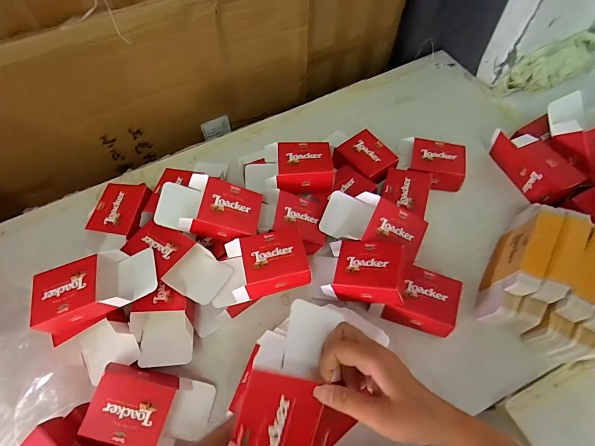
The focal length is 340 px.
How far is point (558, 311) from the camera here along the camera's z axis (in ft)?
1.699

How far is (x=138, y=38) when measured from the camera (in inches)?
25.19

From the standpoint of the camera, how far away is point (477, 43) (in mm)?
819

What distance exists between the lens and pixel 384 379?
28.5 centimetres

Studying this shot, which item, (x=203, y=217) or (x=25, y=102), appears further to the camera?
(x=25, y=102)

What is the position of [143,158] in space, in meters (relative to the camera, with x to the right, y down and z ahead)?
(-0.403, -0.168, 0.863)

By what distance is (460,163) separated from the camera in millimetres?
677

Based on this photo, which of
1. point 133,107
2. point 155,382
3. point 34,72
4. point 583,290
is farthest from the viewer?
point 133,107

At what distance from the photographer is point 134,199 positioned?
582 millimetres

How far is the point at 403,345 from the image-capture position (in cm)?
61.6

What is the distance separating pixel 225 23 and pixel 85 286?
0.561m

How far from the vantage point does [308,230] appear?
60.6 cm

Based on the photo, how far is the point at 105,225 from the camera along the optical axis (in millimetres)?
560

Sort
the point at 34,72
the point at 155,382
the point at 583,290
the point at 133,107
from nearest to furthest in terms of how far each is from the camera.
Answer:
the point at 155,382 < the point at 583,290 < the point at 34,72 < the point at 133,107

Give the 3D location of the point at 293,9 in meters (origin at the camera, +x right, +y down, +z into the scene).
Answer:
(-0.011, -0.440, 0.706)

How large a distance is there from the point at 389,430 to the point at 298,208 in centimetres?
39.5

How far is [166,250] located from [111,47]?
0.428 m

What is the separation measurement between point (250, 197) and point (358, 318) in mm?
263

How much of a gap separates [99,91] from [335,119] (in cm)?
51.9

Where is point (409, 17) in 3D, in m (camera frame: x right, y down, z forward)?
(0.268, -0.497, 0.846)

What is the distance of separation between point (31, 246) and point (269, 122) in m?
0.561

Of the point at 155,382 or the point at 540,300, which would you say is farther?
the point at 540,300
